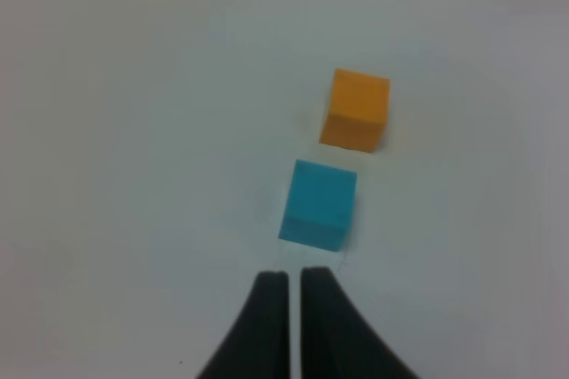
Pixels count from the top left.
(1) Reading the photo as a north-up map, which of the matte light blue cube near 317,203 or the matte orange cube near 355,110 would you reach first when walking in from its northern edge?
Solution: The matte orange cube.
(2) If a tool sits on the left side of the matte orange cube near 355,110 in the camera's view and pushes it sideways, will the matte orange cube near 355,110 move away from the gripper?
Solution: Yes.
